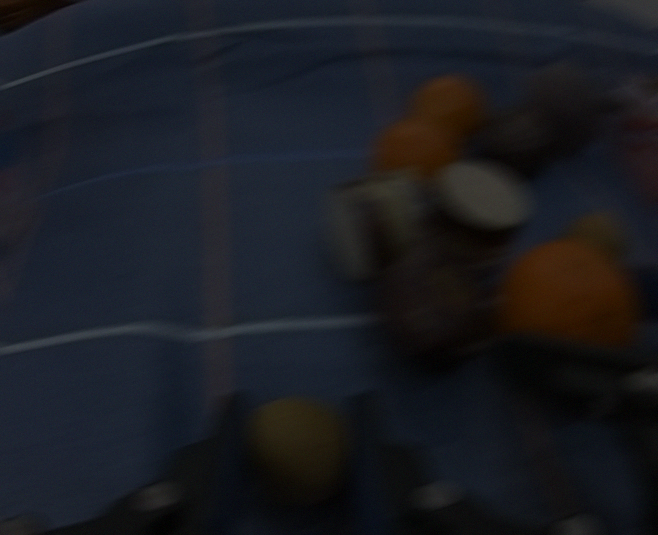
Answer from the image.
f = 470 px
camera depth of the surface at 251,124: 22.0cm
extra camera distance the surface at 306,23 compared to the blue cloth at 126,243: 6.7cm
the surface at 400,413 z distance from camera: 12.8cm
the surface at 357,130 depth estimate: 22.3cm
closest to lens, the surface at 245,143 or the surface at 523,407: the surface at 523,407
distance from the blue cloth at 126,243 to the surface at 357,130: 12.2cm
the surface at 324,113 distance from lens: 22.7cm
